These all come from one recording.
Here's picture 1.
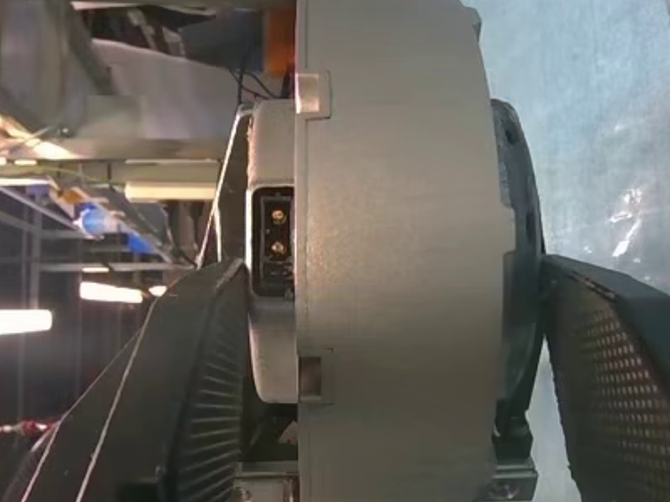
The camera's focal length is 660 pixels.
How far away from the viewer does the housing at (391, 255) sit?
8.7 cm

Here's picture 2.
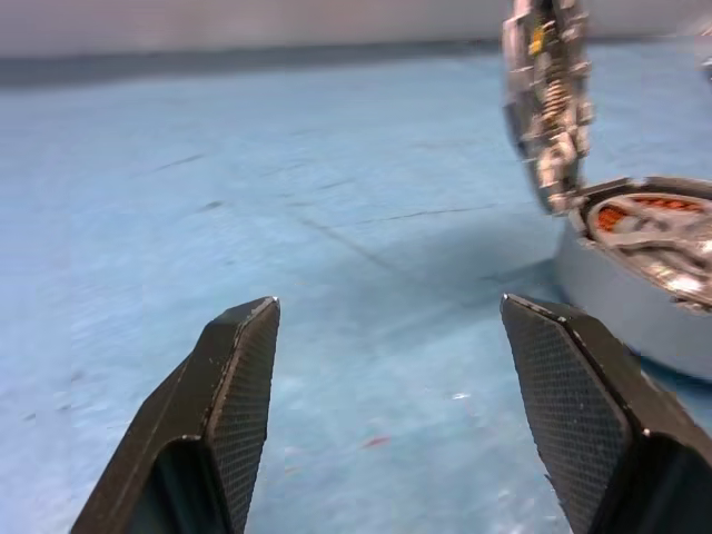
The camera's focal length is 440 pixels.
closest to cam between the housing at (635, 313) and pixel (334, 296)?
the housing at (635, 313)

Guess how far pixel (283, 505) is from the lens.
10.1 cm

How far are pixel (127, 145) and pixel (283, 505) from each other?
25.7 cm

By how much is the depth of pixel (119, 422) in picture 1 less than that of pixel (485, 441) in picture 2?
5.0 cm

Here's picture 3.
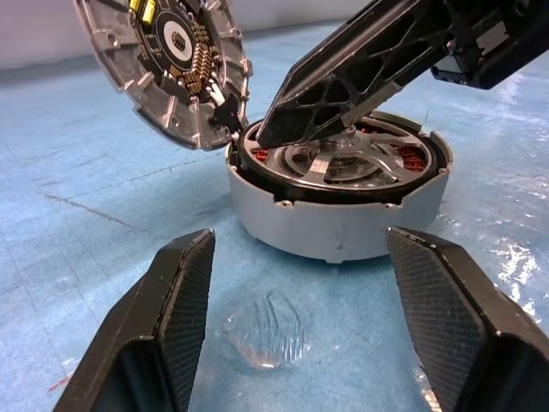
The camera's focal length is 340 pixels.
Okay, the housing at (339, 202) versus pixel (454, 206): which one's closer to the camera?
the housing at (339, 202)

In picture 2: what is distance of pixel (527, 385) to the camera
9.8 cm

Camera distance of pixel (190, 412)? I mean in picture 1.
7.0 cm

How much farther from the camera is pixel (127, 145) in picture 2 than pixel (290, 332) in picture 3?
16.6 cm

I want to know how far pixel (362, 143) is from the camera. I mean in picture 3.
14.7 cm

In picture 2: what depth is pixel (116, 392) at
13.2 cm

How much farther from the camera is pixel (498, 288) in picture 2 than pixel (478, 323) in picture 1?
8.1 cm

